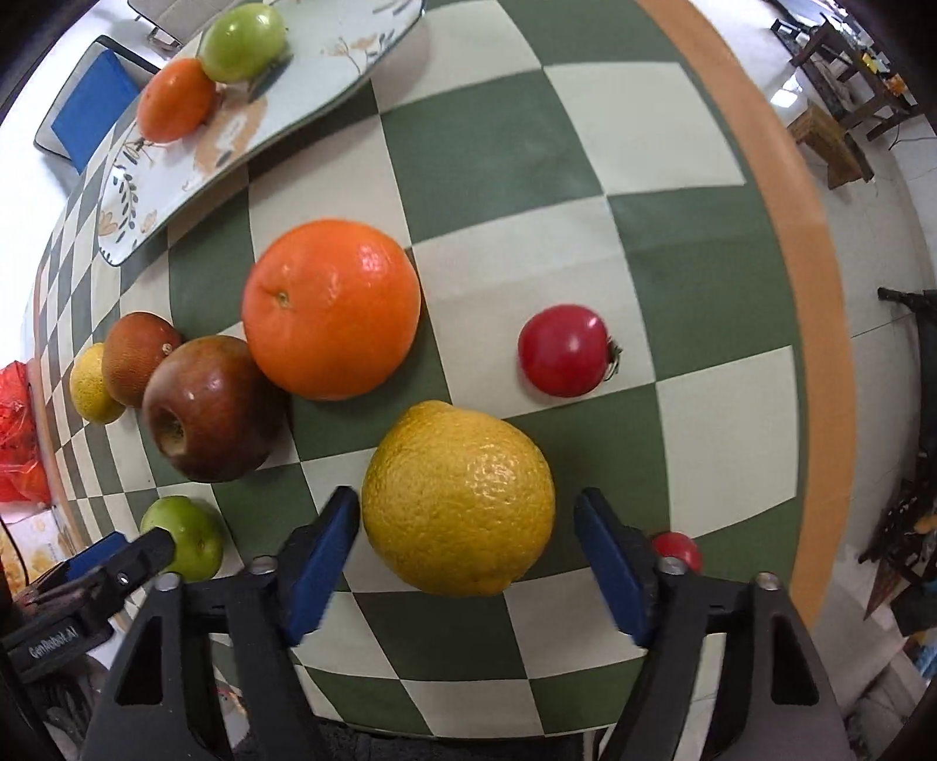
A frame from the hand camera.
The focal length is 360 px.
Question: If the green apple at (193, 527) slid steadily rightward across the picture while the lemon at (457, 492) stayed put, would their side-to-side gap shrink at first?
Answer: yes

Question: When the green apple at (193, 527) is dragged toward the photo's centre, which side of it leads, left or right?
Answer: right

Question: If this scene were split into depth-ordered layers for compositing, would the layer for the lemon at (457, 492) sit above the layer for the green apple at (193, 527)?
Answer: yes

